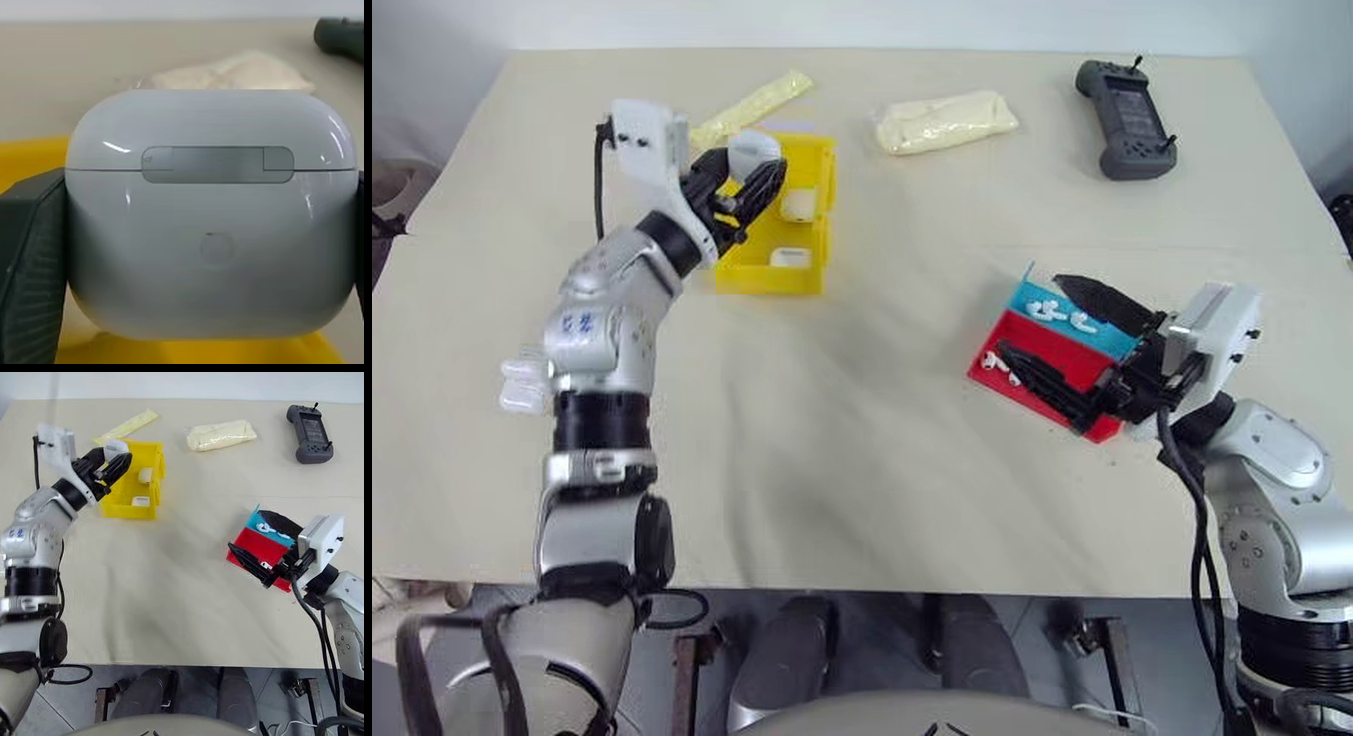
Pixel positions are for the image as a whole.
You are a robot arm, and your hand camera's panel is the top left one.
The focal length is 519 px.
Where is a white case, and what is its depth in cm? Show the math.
Position in the image: (212, 214)
Endpoints: (70, 214), (354, 214)
Span in the image = 354 - 70 = 284 px
Real span ≈ 4.9 cm
Depth = focal length · real span / span in the image = 519 · 4.9 / 284 = 9.0 cm
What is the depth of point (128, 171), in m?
0.087
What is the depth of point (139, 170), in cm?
8.7
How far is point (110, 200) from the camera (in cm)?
8.7
